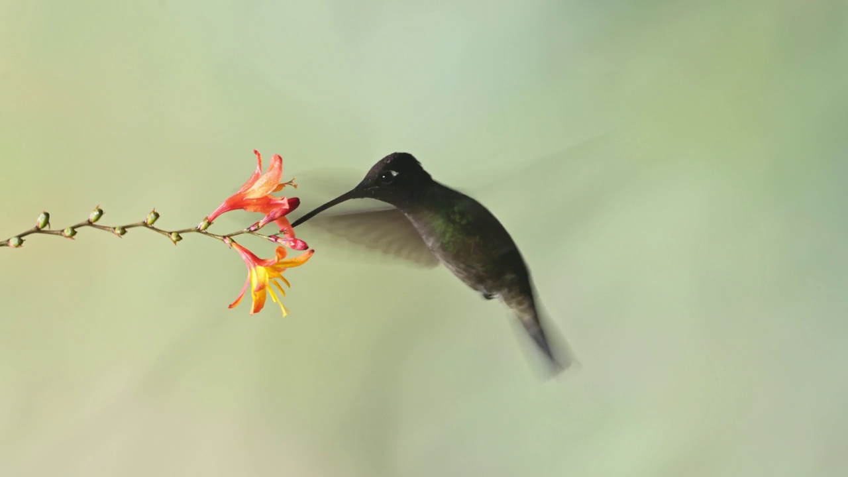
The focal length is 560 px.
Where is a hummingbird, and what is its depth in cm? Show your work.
Location: (450, 238)
Opposite edges: (368, 172), (569, 358)
Span in pixels = sqrt((569 - 368)^2 + (358 - 172)^2) = 274 px
Physical span: about 11.7 cm
Distance = focal length * physical span / span in pixels = 560 * 11.7 / 274 = 23.9 cm
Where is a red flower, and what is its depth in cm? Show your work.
Location: (263, 197)
Opposite edges: (206, 218), (296, 185)
Span in pixels = sqrt((296 - 206)^2 + (218 - 185)^2) = 96 px
Physical span: about 3.3 cm
Distance = focal length * physical span / span in pixels = 560 * 3.3 / 96 = 19.2 cm
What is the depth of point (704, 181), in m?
0.262
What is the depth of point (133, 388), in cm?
24.2
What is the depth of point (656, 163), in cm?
26.2
